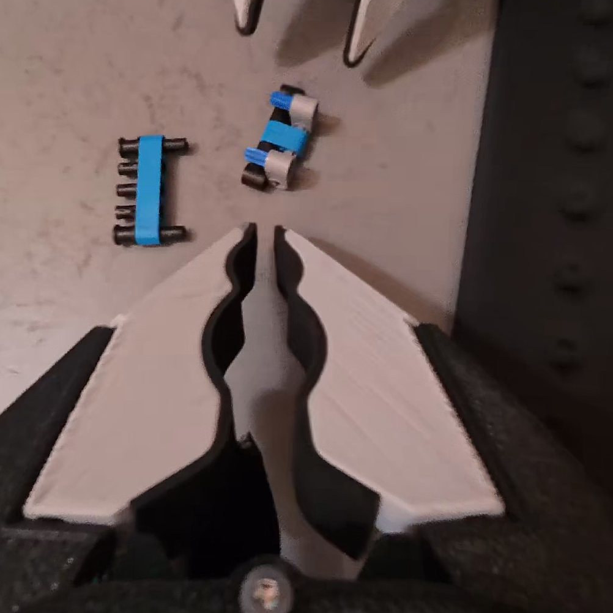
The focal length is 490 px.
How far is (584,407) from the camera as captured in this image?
13.7cm

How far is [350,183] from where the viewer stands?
0.551 ft

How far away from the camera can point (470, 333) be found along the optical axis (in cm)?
15.0

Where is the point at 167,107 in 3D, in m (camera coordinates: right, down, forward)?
(-0.051, -0.074, 0.173)

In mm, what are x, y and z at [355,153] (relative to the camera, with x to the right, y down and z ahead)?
(16, -54, 169)

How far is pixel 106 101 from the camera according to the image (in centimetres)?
17.3

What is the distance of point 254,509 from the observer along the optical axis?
15.2 cm

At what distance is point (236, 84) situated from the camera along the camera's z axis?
174mm

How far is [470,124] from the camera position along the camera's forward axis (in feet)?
0.560

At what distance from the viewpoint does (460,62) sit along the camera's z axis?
0.571ft

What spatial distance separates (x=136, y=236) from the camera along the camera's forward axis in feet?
0.517

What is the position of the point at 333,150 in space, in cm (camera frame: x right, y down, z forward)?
(0.8, -5.5, 17.0)
